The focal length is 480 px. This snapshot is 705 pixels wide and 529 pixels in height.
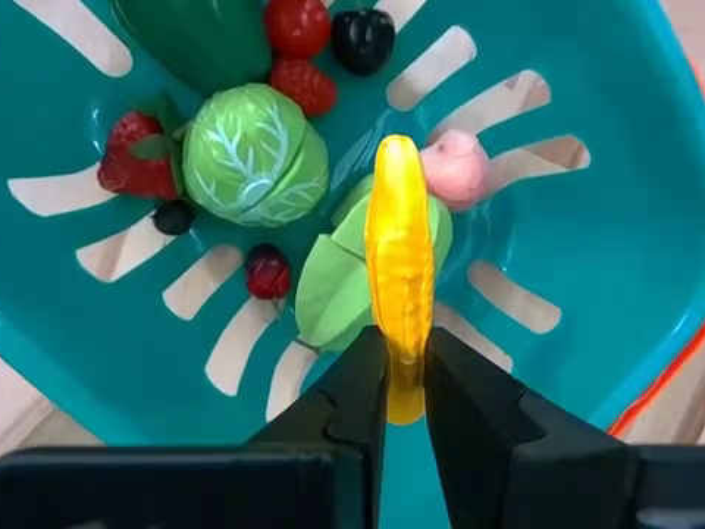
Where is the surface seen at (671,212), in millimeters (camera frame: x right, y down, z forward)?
(95, -16, 137)

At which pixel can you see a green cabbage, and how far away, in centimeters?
(256, 155), 15.2 centimeters

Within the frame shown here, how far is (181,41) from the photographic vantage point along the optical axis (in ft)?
0.514

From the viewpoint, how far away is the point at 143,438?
0.108 meters

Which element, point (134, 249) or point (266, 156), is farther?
point (134, 249)

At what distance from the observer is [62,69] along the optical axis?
16.8cm

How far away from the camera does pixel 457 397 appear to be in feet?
0.257

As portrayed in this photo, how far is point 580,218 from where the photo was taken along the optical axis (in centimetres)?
17.8

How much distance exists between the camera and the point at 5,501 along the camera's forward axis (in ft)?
0.114

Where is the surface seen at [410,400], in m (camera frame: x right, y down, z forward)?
(0.013, 0.031, 0.108)

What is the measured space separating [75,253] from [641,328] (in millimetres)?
173

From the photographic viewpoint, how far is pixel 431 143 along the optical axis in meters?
0.202

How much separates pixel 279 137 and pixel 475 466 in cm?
11.7

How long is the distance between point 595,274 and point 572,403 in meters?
0.050

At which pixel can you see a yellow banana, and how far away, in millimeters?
(397,272), 100 millimeters

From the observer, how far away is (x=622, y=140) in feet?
0.460

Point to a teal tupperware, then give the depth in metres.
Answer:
[660,221], 0.143 metres

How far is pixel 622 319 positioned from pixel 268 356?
0.436ft

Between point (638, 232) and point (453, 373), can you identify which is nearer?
point (453, 373)
